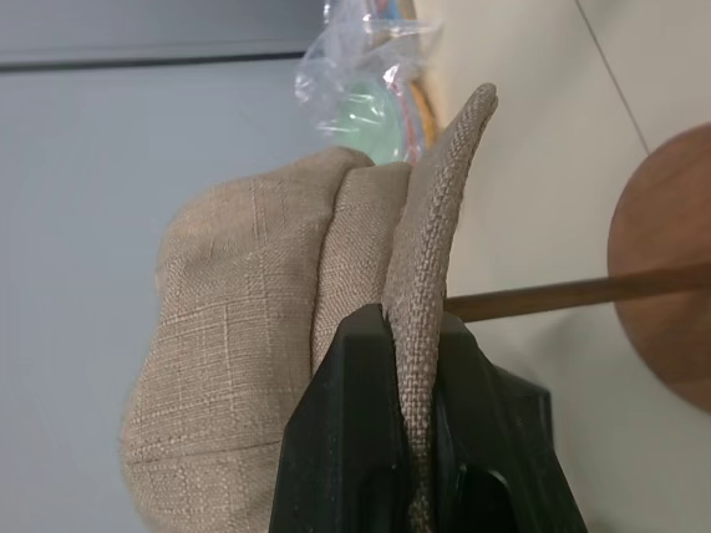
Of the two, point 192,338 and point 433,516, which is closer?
point 433,516

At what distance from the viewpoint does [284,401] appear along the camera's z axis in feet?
0.351

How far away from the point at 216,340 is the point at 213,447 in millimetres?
25

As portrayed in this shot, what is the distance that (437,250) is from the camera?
0.075 m

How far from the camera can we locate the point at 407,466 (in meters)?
0.060

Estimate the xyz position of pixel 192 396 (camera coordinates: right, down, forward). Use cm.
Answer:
(-3.7, 2.9, 10.9)

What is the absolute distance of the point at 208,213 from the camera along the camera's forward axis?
0.153 metres

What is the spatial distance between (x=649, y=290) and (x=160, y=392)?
0.229 metres

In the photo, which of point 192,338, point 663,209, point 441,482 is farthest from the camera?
point 663,209

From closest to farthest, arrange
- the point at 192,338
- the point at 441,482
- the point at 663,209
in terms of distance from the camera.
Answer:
the point at 441,482 → the point at 192,338 → the point at 663,209

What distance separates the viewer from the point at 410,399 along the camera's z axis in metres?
0.065

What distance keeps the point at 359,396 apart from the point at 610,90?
0.966ft

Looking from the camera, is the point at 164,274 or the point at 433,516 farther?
the point at 164,274

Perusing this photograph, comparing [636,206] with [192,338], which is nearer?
[192,338]

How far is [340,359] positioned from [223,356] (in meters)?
0.052

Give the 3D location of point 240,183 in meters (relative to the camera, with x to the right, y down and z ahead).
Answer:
(-0.037, -0.027, 0.158)

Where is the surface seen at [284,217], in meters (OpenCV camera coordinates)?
(-0.020, -0.014, 0.142)

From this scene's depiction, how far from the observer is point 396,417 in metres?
0.061

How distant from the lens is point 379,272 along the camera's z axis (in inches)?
4.79

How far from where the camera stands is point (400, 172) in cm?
15.5

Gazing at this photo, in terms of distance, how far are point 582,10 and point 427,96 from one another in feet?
0.841

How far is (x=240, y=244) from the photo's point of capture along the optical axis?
5.38 inches
